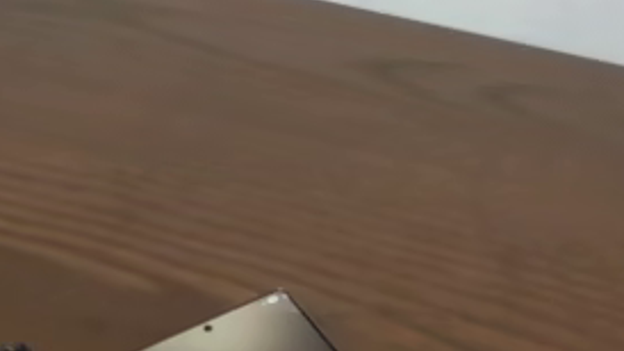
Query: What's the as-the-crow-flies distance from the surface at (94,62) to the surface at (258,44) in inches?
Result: 4.5 in
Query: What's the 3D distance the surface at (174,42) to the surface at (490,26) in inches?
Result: 10.2 in
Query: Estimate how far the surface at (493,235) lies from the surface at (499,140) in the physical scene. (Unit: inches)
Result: 4.0 in
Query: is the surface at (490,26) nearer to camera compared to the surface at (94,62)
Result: no
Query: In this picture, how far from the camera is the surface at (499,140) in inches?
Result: 18.6 in
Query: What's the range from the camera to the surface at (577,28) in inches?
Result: 23.2 in
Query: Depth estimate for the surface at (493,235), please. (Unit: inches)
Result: 15.4 in
